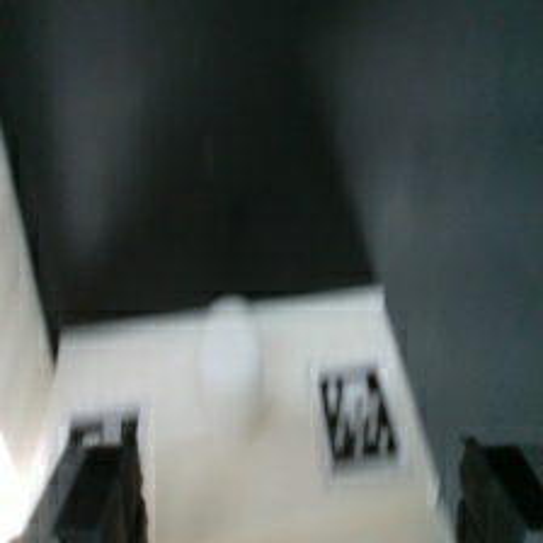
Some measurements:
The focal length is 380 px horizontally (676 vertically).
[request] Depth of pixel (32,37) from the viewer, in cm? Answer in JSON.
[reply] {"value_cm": 10.0}
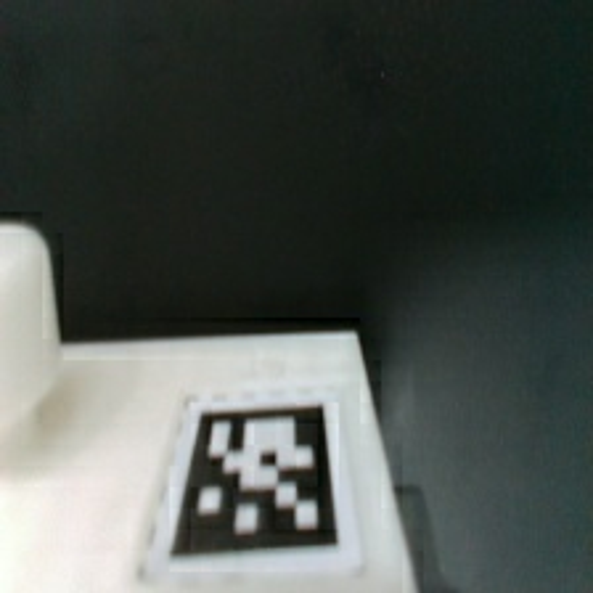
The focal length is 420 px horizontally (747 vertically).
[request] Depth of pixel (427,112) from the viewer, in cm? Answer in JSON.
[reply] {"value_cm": 8.4}
